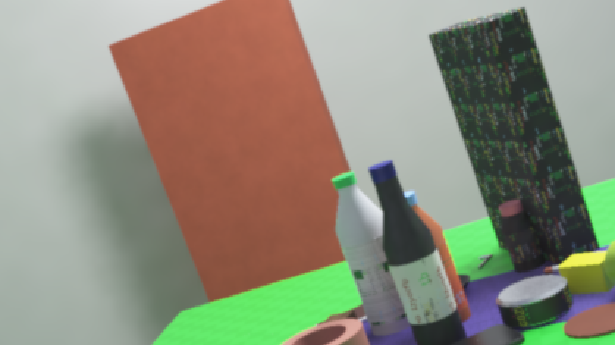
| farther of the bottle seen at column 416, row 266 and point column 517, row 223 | point column 517, row 223 |
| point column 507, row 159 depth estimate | 1.43 m |
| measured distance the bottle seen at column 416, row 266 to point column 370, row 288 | 0.16 m |
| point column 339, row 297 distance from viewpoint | 1.63 m |
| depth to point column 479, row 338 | 1.21 m |
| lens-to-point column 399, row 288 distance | 1.23 m |
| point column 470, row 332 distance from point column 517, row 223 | 0.21 m |
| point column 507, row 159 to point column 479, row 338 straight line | 0.32 m |
